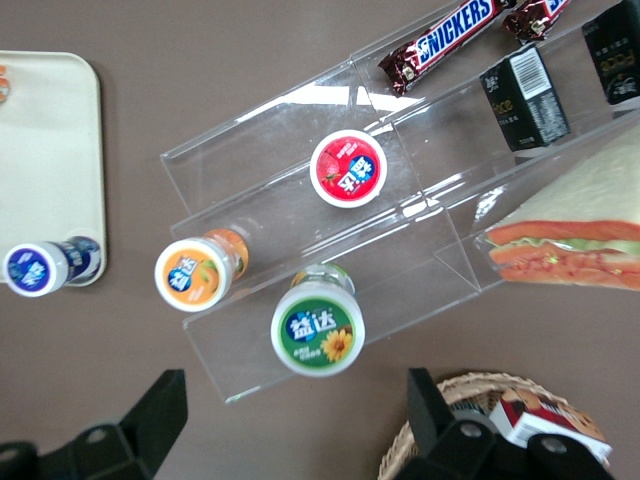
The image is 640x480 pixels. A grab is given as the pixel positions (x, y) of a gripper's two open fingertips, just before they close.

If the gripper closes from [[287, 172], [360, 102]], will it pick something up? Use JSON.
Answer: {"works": false, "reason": "slips"}

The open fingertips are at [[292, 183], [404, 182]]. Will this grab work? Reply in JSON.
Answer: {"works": true}

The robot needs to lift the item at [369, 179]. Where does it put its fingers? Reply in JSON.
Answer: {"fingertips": [[302, 152], [392, 187]]}

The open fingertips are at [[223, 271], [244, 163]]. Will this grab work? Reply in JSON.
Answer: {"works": false, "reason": "finger_hits_object"}

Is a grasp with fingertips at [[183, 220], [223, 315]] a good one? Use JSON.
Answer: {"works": true}

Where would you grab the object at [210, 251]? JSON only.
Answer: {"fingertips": [[180, 227], [229, 307]]}

